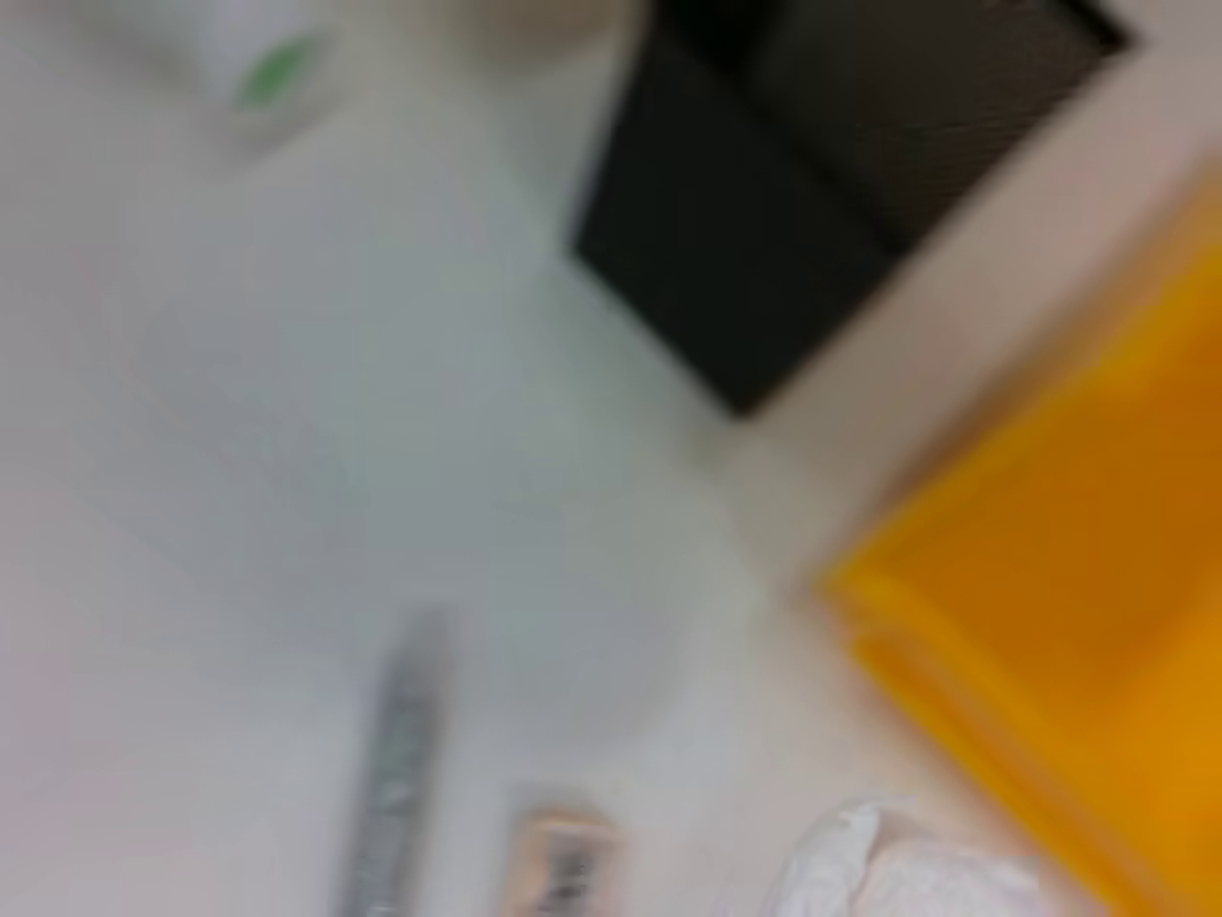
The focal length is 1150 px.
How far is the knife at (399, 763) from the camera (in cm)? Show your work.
Actual size ≈ 1.6 cm
Edges: (366, 758), (434, 770)
Apparent size = √((434 − 366)² + (770 − 758)²) = 69 px
Depth = focal length × actual size / apparent size = 1150 × 1.6 / 69 = 26.7 cm
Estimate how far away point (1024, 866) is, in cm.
30.3
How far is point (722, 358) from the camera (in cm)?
29.8
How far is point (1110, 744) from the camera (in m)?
0.313
